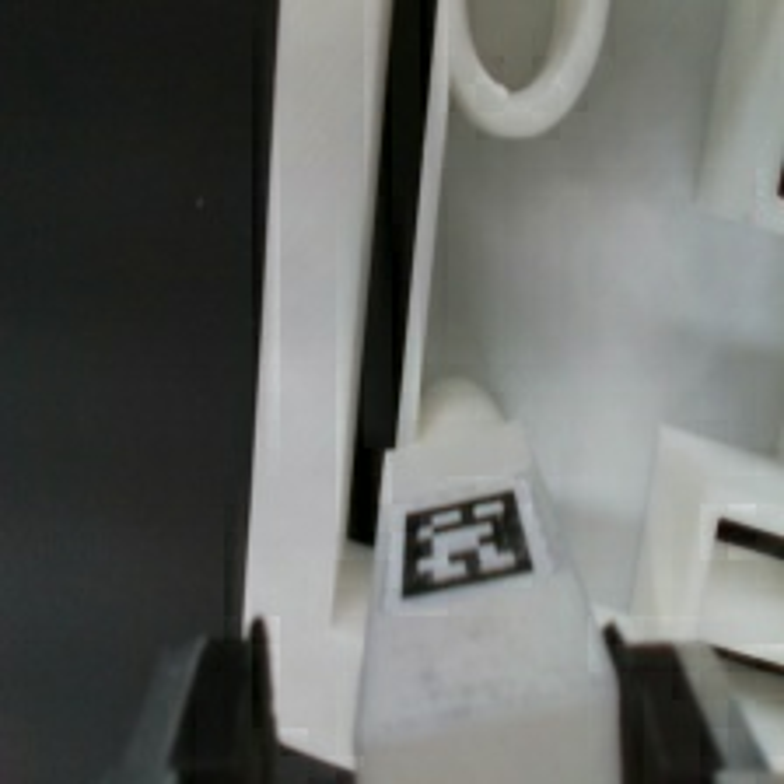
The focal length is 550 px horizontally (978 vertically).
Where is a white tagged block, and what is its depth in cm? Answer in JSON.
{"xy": [484, 659], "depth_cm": 6.9}
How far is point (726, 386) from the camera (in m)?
0.143
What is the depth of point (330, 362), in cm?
12.3
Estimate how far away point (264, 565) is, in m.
0.129
